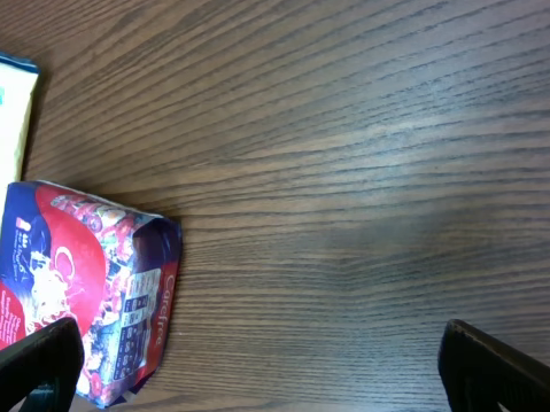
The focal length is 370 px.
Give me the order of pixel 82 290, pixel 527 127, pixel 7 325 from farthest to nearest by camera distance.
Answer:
pixel 7 325, pixel 82 290, pixel 527 127

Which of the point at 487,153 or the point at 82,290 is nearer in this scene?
the point at 487,153

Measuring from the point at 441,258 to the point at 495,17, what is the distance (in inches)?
4.92

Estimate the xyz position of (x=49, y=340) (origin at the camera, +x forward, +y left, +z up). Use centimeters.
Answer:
(8.0, 5.0, -3.0)

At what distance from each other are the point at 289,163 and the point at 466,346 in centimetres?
16.0

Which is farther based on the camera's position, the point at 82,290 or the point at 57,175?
the point at 57,175

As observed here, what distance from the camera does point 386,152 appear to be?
0.690ft

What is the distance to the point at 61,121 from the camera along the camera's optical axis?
29.4cm

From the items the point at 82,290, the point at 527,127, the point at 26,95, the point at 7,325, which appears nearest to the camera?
the point at 527,127

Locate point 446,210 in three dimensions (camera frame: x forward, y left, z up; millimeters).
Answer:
(203, -91, -2)

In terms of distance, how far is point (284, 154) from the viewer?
0.758 ft

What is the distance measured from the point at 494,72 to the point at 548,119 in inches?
1.34

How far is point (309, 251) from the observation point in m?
0.231

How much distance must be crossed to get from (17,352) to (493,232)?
0.675ft

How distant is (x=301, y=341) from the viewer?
0.238 metres

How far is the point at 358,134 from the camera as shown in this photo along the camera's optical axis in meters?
0.215

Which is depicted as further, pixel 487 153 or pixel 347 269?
pixel 347 269

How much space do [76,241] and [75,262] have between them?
13 mm

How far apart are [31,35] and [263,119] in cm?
22.5

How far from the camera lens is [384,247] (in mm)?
215

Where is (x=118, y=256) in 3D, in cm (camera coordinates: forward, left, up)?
(21.3, 9.1, -2.9)

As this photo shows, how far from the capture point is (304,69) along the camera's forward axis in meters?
0.222

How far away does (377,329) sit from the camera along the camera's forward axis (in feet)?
0.724
